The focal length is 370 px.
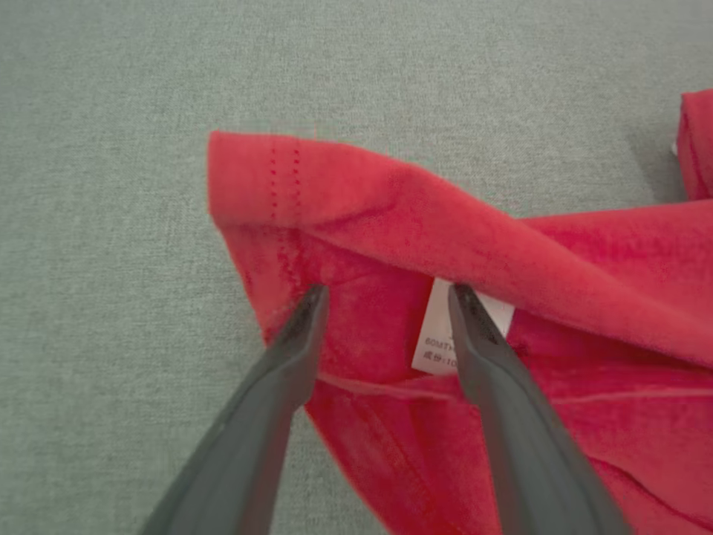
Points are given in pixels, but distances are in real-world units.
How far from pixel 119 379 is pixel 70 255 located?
5.3 centimetres

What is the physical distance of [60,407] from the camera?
120 mm

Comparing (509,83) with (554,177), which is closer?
(554,177)

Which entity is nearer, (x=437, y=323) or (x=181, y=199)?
(x=437, y=323)

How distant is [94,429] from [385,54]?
19.0 cm

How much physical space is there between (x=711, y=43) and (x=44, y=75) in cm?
36.2

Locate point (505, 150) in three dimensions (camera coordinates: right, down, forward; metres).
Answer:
(0.063, -0.050, 0.148)

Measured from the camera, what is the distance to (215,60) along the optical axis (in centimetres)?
17.4

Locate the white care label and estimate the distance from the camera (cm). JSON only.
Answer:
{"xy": [434, 338], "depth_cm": 10.7}

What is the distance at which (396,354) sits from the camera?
112mm

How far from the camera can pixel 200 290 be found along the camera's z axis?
0.131 m

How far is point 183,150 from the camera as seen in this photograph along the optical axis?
15.3 centimetres

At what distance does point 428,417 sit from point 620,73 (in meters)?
0.190

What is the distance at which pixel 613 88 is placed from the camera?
6.38 inches

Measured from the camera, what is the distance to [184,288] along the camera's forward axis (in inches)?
5.16

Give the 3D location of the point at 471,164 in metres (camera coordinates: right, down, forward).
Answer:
(0.047, -0.042, 0.145)

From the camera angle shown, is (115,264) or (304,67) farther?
(304,67)

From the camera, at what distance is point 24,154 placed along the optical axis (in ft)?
0.521
